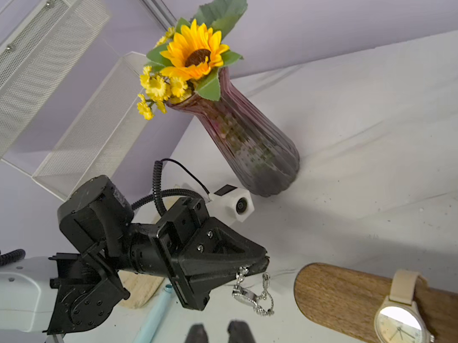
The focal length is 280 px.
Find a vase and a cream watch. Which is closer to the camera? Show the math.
Vase: pixel (261, 155), depth ≈ 40.5 cm
Cream watch: pixel (402, 332), depth ≈ 20.1 cm
Compare the depths: 20.1 < 40.5
Closer to the camera: cream watch
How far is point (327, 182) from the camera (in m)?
0.413
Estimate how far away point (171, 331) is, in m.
0.445
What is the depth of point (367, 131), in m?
0.415
